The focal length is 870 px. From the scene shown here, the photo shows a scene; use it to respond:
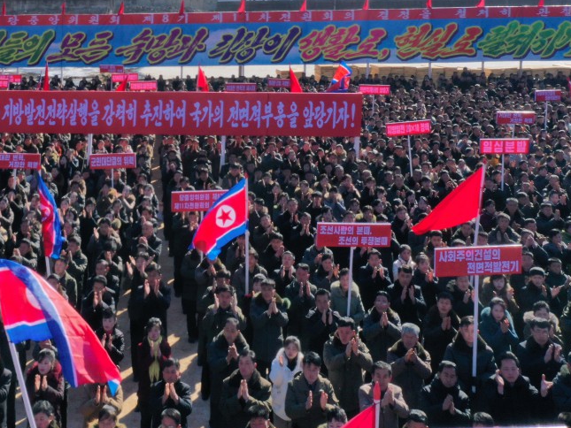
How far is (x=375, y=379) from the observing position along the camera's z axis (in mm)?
6251

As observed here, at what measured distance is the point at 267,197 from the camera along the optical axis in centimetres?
1306

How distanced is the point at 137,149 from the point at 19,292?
10924 mm

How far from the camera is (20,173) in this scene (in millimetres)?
13983

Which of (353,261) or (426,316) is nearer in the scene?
(426,316)

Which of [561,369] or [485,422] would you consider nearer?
[485,422]

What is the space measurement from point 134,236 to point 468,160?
25.1ft

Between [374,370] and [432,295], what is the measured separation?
2.94 m

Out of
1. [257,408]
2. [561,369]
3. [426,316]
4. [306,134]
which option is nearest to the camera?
[257,408]

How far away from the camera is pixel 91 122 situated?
12.4 m

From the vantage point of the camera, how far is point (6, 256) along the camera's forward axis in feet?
34.0

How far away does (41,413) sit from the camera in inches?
233

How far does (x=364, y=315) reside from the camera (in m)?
8.74

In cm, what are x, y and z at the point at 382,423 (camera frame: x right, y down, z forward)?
(72, 155, 656)

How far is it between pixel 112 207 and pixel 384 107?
12.1 metres

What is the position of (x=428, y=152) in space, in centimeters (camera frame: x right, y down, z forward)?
(263, -114, 1630)

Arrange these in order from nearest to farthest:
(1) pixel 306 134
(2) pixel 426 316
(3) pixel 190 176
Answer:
(2) pixel 426 316, (1) pixel 306 134, (3) pixel 190 176

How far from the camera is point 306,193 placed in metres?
12.2

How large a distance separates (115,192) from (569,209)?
21.4 feet

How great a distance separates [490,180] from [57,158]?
24.1 ft

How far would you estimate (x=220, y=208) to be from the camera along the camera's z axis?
29.3 feet

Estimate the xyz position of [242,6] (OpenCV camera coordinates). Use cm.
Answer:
(-175, -837, 3503)

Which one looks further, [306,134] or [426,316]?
[306,134]
